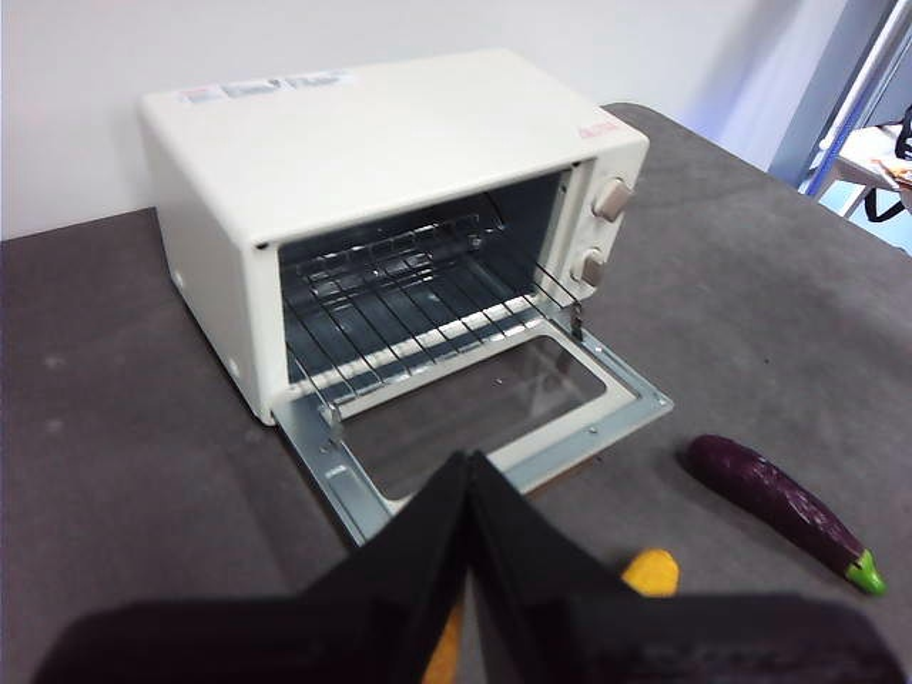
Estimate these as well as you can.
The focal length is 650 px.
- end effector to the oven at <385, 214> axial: 33.0 centimeters.
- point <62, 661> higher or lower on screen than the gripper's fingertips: Lower.
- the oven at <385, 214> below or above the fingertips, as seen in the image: Above.
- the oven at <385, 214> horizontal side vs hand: Left.
